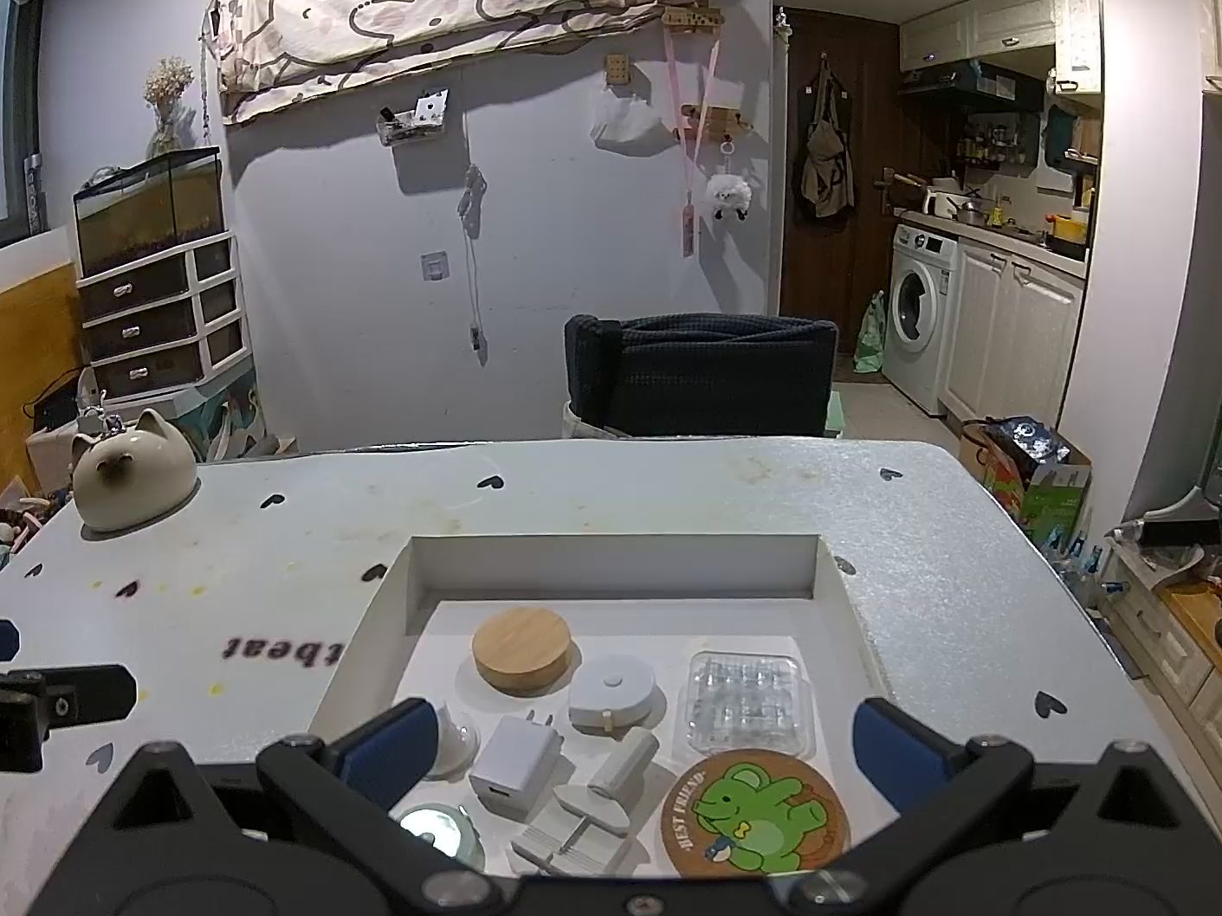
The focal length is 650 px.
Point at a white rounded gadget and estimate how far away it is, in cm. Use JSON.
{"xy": [615, 687], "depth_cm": 38.5}
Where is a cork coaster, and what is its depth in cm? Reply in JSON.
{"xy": [749, 812], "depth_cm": 31.6}
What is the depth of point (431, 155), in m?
1.017
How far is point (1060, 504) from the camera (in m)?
1.577
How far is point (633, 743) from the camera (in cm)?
33.5
